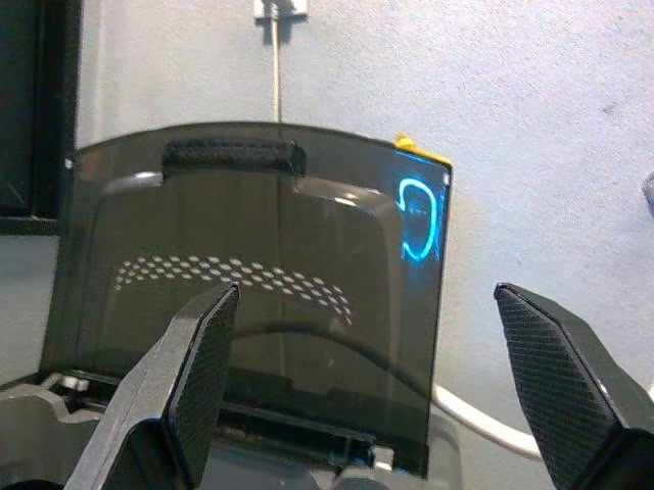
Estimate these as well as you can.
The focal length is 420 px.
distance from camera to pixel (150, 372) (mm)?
approximately 76 millimeters
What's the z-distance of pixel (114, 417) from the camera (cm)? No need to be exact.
approximately 7 centimeters
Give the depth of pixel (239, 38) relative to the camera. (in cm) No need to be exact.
approximately 60 centimeters
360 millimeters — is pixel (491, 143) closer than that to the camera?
no
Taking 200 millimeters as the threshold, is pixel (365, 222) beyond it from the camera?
yes
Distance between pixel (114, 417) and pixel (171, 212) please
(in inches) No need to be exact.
approximately 15 inches
